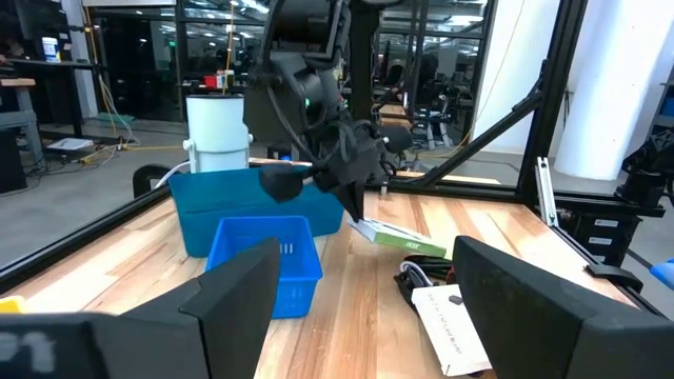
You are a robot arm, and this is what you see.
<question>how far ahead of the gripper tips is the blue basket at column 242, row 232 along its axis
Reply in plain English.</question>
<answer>The remaining forward travel before the fingers are even with the blue basket at column 242, row 232 is 31.2 cm.</answer>
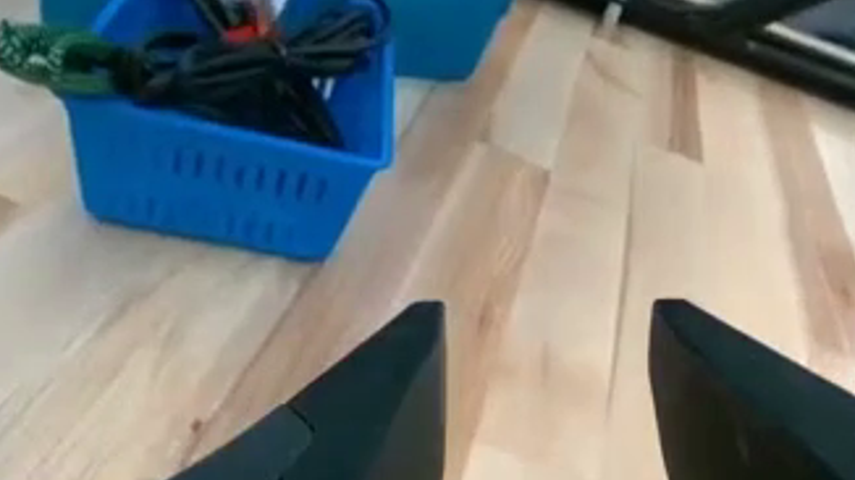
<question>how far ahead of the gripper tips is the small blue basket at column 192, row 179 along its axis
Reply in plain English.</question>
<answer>The remaining forward travel before the fingers are even with the small blue basket at column 192, row 179 is 18.2 cm.</answer>
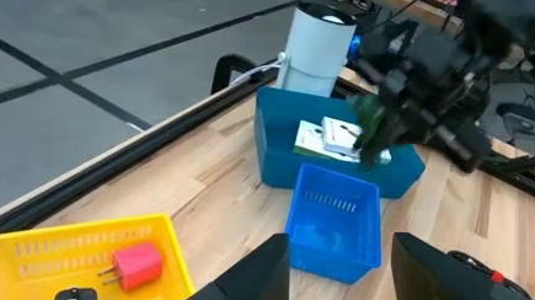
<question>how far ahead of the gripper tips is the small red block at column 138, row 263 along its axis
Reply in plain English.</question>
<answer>The remaining forward travel before the fingers are even with the small red block at column 138, row 263 is 23.8 cm.</answer>
